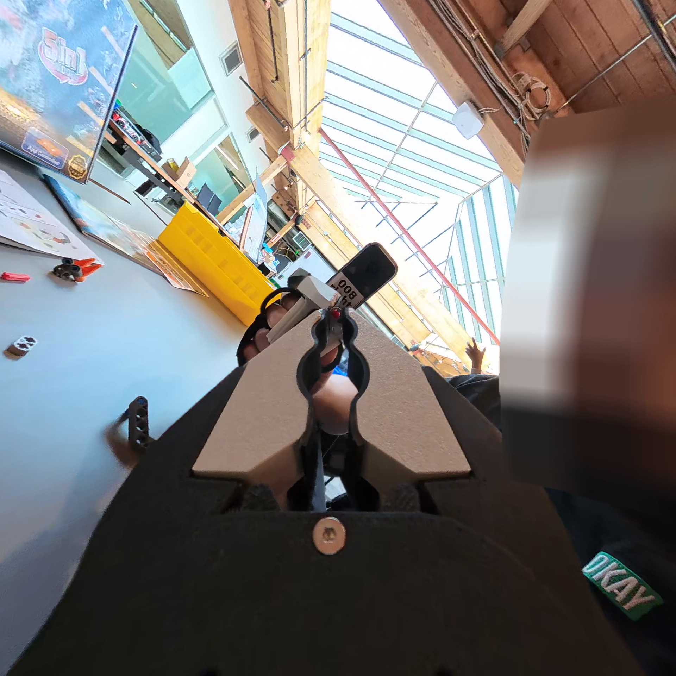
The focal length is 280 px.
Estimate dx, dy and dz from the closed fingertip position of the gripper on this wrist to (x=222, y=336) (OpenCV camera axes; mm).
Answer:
(-185, 12, 302)

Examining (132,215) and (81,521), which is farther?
(132,215)

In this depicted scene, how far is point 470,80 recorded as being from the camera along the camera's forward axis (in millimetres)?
2175

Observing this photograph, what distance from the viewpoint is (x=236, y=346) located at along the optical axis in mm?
469

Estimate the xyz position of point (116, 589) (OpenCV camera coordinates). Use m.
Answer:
(-0.035, 0.039, 0.044)

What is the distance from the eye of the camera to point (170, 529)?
0.179 feet

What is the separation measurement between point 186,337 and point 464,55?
3024 mm

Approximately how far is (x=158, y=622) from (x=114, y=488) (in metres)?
0.133

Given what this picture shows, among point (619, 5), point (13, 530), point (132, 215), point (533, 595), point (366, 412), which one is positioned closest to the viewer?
point (533, 595)

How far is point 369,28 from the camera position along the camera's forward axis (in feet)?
14.016

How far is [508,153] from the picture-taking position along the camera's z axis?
7.603 feet

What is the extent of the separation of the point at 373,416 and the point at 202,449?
4.4cm

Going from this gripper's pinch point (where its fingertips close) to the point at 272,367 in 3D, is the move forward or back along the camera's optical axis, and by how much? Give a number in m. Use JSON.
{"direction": "back", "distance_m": 0.057}

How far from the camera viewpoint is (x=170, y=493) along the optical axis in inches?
2.37

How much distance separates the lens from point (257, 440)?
71mm

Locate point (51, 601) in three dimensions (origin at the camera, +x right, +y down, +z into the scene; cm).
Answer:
(-9.6, 8.8, 9.5)

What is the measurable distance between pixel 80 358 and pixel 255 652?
0.216 metres

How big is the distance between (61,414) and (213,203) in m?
5.425

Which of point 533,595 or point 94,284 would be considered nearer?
point 533,595

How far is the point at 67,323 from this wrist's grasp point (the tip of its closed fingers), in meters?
0.197

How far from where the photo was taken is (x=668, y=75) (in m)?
1.771

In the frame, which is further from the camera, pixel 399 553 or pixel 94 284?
pixel 94 284

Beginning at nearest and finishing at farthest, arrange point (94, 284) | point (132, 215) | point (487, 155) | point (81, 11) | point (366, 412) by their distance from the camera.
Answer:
point (366, 412), point (94, 284), point (81, 11), point (132, 215), point (487, 155)

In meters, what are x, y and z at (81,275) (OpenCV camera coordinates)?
(-0.219, -0.054, 0.242)

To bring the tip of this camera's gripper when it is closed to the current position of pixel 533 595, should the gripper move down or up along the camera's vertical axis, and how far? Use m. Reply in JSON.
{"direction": "down", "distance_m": 0.054}

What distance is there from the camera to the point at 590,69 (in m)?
2.028

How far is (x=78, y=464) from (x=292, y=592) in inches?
5.87
